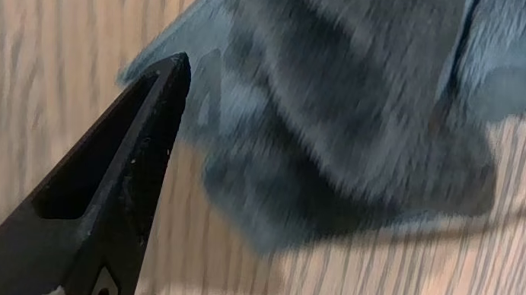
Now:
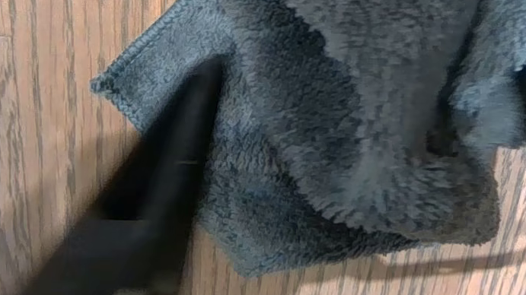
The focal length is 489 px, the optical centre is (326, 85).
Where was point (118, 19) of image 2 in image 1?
[138, 18]
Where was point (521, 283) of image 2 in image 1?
[513, 256]
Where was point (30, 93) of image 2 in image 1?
[56, 89]
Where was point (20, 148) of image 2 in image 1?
[46, 140]
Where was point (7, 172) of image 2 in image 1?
[33, 162]
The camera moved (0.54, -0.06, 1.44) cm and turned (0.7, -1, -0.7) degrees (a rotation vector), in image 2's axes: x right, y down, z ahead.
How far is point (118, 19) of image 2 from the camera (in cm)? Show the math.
Match in image 1: (138, 18)
Lens distortion: small
With the camera's turn undone = (138, 18) rotated by (-0.7, 1, 0.7) degrees = (149, 22)
Shift in x = 149 − 118 = 31 px
Pixels from centre = 149 − 326 = -177 px
Depth = (focal length × move right − pixels from centre × move ahead) ÷ shift = (489 × 0.54 − (-177) × 1.44) ÷ 31 = (264.06 − (-254.88)) ÷ 31 = 518.94 ÷ 31 = 16.7 cm
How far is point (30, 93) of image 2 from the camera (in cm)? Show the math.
Match in image 1: (56, 89)
Lens distortion: small
With the camera's turn undone = (56, 89) rotated by (-0.7, 1, 0.7) degrees = (67, 92)
Shift in x = 67 − 30 = 37 px
Pixels from centre = 67 − 326 = -259 px
Depth = (focal length × move right − pixels from centre × move ahead) ÷ shift = (489 × 0.54 − (-259) × 1.44) ÷ 37 = (264.06 − (-372.96)) ÷ 37 = 637.02 ÷ 37 = 17.2 cm
